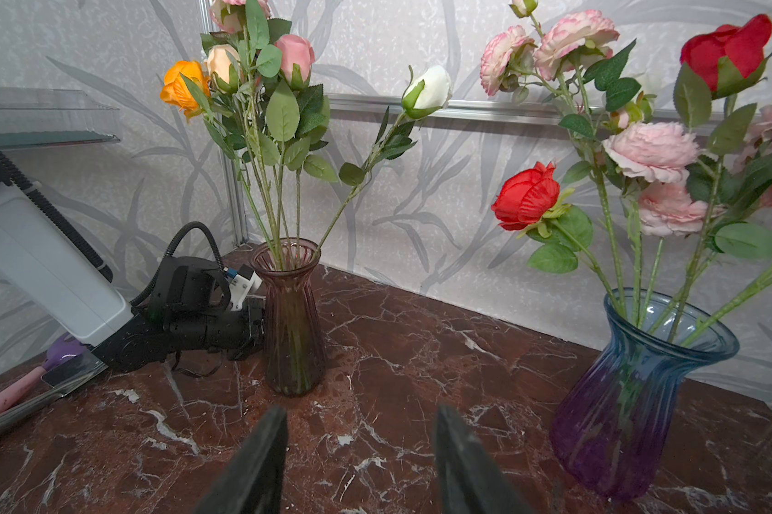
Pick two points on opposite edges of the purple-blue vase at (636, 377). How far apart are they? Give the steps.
Physical size ≈ 20.8 cm
Edges: (573, 475), (671, 324)
Apparent size = √((671 − 573)² + (475 − 324)²) = 180 px
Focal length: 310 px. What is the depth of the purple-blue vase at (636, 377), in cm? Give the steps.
Depth = focal length × physical size / apparent size = 310 × 20.8 / 180 = 35.8 cm
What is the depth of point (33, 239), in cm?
28.4
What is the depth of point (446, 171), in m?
0.639
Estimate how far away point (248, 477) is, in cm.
6.5
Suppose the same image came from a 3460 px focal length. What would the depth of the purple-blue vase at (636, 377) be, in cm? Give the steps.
Depth = focal length × physical size / apparent size = 3460 × 20.8 / 180 = 399.8 cm
